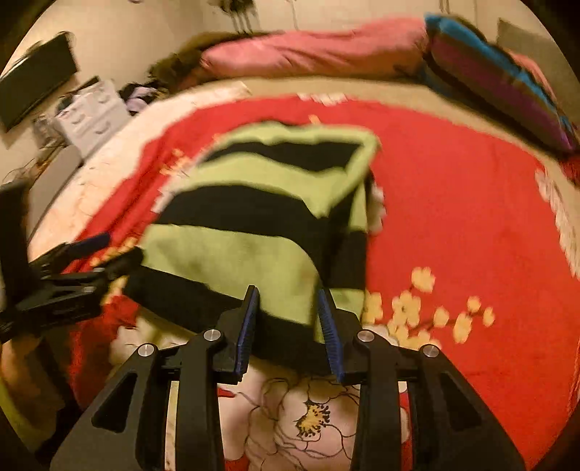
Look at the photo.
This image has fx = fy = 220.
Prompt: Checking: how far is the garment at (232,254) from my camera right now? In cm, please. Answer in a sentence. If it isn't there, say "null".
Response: Relative to the camera, the garment at (232,254) sits at a depth of 14.1 centimetres.

